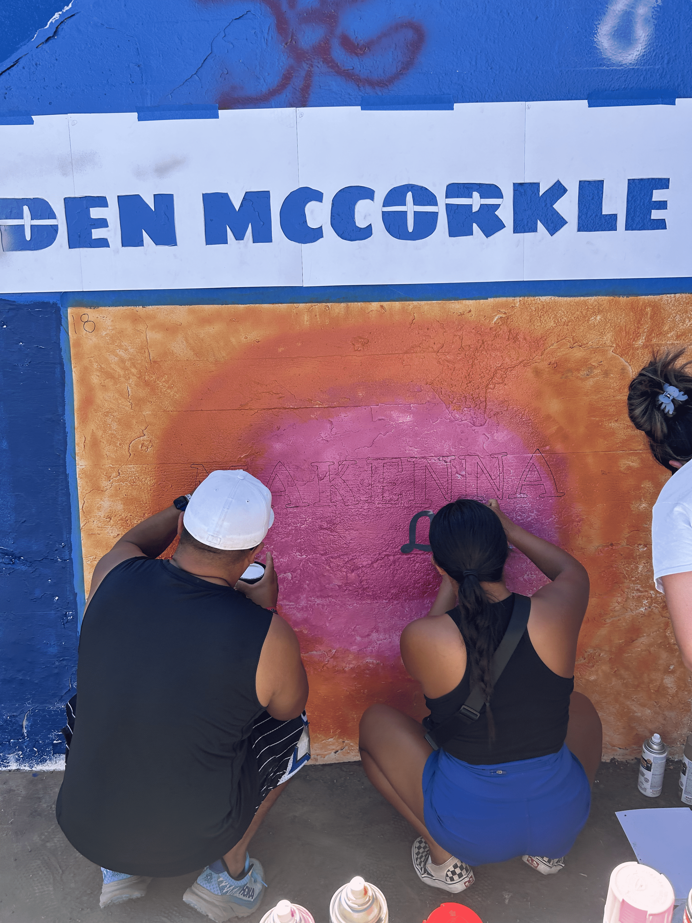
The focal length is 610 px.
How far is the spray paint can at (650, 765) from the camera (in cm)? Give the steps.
Edges: (657, 733), (647, 796)
True size: about 24.7 cm
Apparent size = sqrt((657 - 647)^2 + (796 - 733)^2) = 64 px
Distance from the camera = focal length * true size / apparent size = 610 * 24.7 / 64 = 235.4 cm
